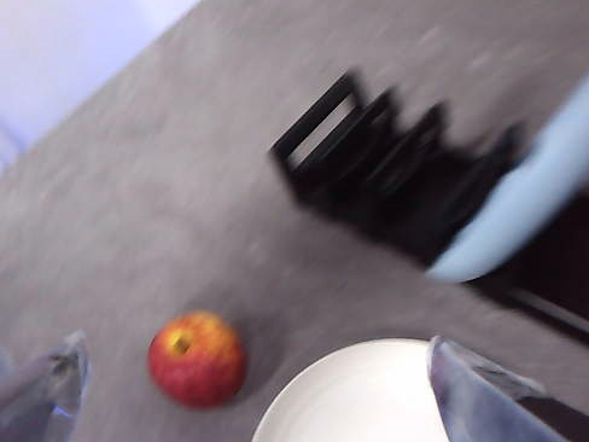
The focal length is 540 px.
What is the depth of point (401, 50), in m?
0.631
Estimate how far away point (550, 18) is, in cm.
57.3
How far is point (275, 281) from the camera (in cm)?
50.1
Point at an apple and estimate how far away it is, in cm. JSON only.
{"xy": [196, 352], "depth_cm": 41.3}
